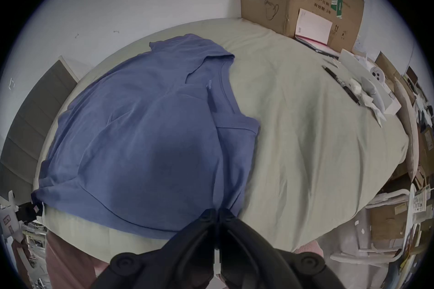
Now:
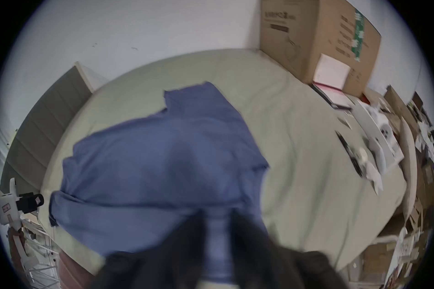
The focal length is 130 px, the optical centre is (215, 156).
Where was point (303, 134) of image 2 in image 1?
[284, 61]
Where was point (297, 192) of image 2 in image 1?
[283, 101]
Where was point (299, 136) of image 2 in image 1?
[279, 61]
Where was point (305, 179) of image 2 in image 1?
[292, 92]
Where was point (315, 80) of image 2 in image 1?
[297, 33]
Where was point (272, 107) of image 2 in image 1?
[247, 45]
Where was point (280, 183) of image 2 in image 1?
[259, 92]
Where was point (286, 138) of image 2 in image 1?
[263, 62]
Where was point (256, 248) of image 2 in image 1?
on the gripper
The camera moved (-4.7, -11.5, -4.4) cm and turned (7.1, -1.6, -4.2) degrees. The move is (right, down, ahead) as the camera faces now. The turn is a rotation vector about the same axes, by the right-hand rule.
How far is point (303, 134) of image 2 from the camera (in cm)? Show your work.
In image 1: (284, 61)
Lens distortion: too large to triangulate
Depth ≈ 27.0 cm
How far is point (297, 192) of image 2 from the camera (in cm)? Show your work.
In image 1: (283, 101)
Lens distortion: too large to triangulate
Depth ≈ 20.3 cm
